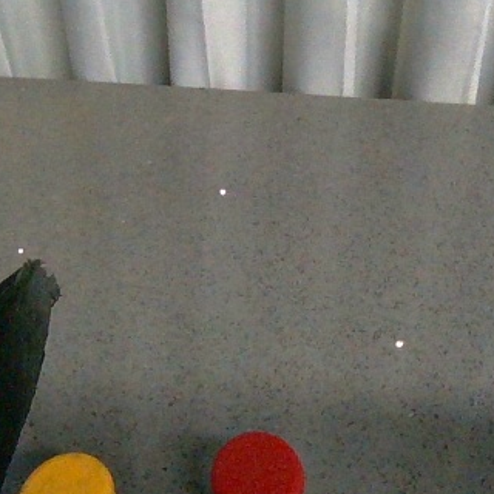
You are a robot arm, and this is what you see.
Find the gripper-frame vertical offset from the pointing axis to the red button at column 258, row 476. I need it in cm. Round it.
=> down: 16 cm
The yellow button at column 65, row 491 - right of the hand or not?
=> no
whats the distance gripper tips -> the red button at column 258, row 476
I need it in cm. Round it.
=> 18 cm
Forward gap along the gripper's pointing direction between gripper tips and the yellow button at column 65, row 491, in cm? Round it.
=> 7 cm
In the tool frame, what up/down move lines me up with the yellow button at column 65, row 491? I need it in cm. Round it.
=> down: 17 cm
